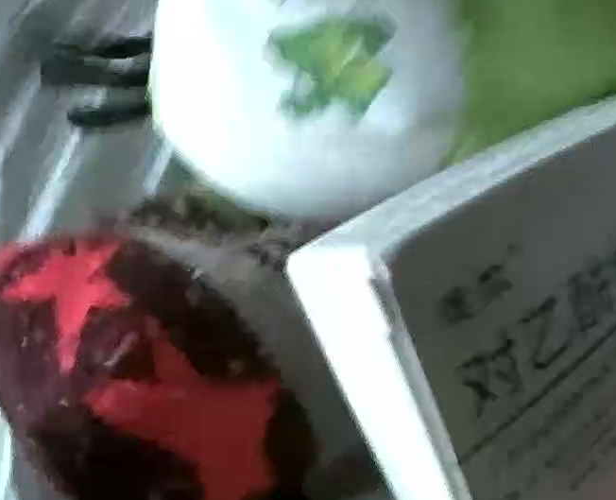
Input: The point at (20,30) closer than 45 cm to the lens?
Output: Yes.
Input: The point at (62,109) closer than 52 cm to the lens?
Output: Yes.
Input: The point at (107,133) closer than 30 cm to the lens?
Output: Yes.
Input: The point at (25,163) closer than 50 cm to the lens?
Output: Yes.
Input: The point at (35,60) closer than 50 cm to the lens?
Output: Yes.
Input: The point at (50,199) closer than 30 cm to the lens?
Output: Yes.
